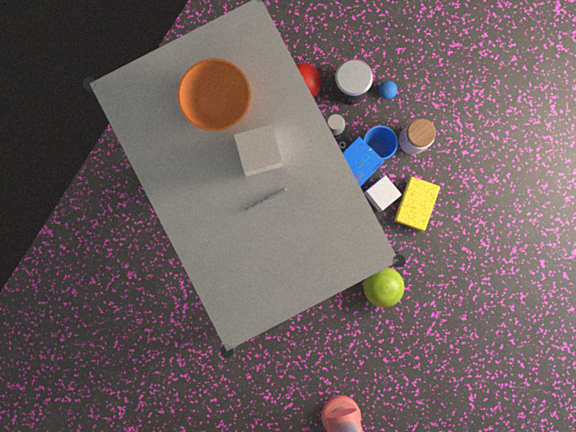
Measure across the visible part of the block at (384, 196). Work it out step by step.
Physical span: about 5.1 cm
Edges: (374, 184), (390, 203)
Span in pixels = sqrt((390 - 374)^2 + (203 - 184)^2) = 25 px
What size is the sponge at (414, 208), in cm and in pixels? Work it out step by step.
Physical span: about 9.7 cm
Edges: (409, 226), (424, 182)
Span in pixels = sqrt((424 - 409)^2 + (226 - 182)^2) = 46 px
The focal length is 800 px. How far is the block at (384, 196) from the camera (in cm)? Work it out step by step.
Distance = focal length * physical span / span in pixels = 800 * 5.1 / 25 = 163.2 cm
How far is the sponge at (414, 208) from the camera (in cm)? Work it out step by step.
Distance = focal length * physical span / span in pixels = 800 * 9.7 / 46 = 168.7 cm
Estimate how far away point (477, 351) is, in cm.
166.8
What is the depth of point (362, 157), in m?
1.479
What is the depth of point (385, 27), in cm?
170.0
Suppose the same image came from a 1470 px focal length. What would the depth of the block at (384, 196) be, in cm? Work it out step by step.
Distance = focal length * physical span / span in pixels = 1470 * 5.1 / 25 = 299.9 cm
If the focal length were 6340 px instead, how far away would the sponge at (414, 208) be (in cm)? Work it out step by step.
Distance = focal length * physical span / span in pixels = 6340 * 9.7 / 46 = 1336.9 cm
